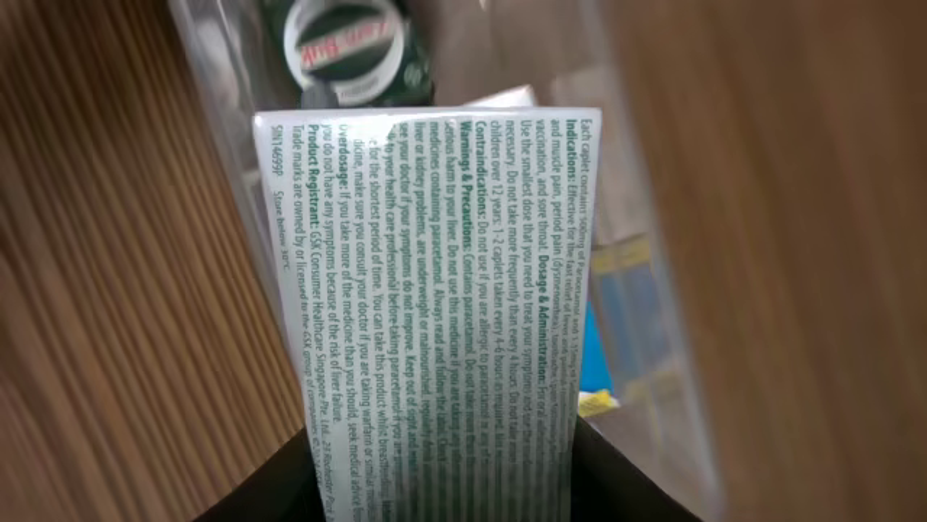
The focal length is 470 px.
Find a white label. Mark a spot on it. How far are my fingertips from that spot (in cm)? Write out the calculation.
Where the fingertips would meet: at (458, 432), depth ≈ 9.5 cm
White label: at (429, 202), depth ≈ 6.7 cm
Ahead = object depth - fingertip depth = 6.7 - 9.5 = -2.8 cm
Right of the fingertips ≈ -0.4 cm
Down from the fingertips ≈ -4.3 cm
Distance = √(ahead² + right² + down²) = √((-2.8)² + (-0.4)² + (-4.3)²) = 5.1 cm
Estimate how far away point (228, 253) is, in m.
0.250
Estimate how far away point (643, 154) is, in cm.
26.4
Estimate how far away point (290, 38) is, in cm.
21.6
